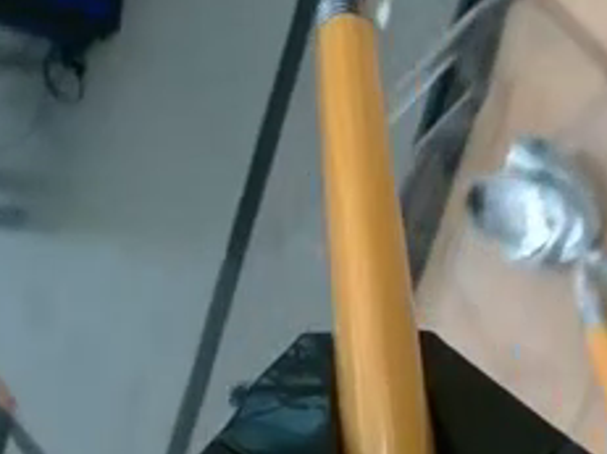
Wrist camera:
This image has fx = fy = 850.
### Which is the more distant of the spot at (x=82, y=158) and the orange-handled spoon @ (x=363, y=229)?
Of the spot at (x=82, y=158) and the orange-handled spoon @ (x=363, y=229), the more remote from the camera is the spot at (x=82, y=158).

### What depth does the camera see the spot at (x=27, y=111) at?
The spot at (x=27, y=111) lies at roughly 9.4ft from the camera.

### the depth at the spot at (x=80, y=48)?
The photo places the spot at (x=80, y=48) at a depth of 8.6ft.

